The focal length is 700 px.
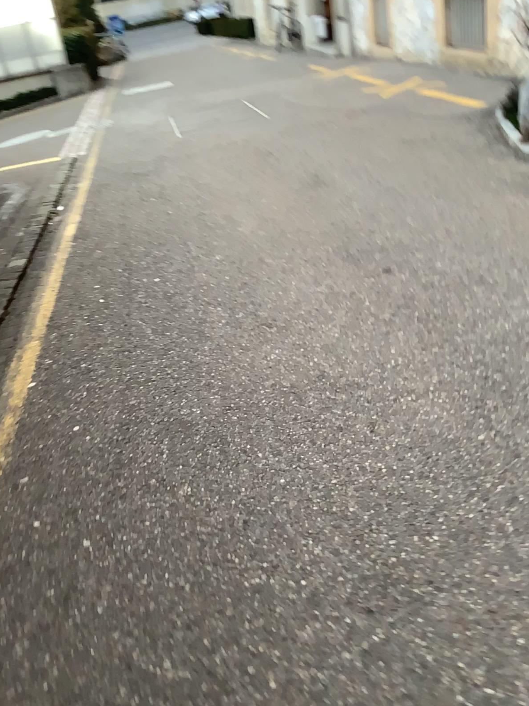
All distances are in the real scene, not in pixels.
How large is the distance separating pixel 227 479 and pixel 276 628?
2.14ft

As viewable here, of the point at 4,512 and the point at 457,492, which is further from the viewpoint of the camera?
the point at 4,512

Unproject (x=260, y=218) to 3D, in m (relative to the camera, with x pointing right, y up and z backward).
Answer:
(-0.03, 0.91, -4.78)

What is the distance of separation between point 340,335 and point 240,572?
1.40 m

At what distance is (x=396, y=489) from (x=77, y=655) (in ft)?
3.20

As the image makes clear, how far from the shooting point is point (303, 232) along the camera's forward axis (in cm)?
439

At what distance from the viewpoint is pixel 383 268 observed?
364 centimetres

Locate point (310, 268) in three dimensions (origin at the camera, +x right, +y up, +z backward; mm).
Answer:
(250, 457, -3830)

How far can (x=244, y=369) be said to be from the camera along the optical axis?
9.61 feet

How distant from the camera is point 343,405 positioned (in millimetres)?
2526

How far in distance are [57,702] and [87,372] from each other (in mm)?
1759

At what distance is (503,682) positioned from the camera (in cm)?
145

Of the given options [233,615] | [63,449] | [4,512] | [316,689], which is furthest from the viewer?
[63,449]

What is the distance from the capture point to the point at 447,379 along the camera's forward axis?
2560 mm

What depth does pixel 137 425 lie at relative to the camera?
2665 millimetres

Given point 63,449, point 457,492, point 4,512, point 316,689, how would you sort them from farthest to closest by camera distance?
point 63,449
point 4,512
point 457,492
point 316,689

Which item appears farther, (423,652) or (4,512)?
(4,512)

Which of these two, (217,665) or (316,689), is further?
(217,665)

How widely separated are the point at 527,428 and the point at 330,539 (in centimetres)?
74

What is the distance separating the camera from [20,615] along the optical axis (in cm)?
189

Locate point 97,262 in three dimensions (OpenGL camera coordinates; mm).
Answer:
(-1104, 598, -4653)

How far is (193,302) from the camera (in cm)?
371

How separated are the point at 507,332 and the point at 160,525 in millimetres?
1552
